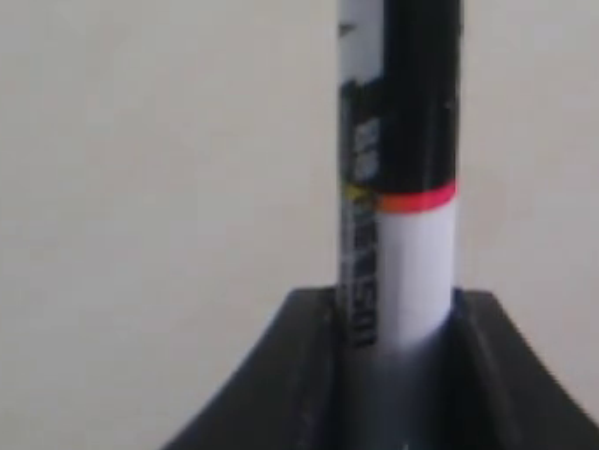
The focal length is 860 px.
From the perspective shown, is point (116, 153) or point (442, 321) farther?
point (116, 153)

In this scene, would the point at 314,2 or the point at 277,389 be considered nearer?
the point at 277,389

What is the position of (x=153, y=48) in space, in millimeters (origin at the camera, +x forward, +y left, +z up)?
(189, 32, 39)

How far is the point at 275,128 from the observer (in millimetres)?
197

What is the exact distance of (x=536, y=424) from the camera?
8.4 cm

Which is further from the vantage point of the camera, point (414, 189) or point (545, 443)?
point (414, 189)

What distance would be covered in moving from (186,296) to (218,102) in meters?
0.05

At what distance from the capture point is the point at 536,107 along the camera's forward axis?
20.1cm

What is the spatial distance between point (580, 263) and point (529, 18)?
64 mm

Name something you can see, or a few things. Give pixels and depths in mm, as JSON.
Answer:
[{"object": "marker", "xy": [403, 60], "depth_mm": 96}]

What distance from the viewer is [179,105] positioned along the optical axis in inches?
7.62

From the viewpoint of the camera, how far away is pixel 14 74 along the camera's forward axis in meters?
0.19

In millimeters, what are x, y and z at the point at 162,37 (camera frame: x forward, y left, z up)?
(189, 30, 41)

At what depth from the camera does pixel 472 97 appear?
199mm

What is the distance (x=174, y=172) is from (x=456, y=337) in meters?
0.11

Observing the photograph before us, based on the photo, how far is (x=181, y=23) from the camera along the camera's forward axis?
0.19 metres

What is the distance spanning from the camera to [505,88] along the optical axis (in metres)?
0.20

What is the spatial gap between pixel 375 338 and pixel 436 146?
0.084ft
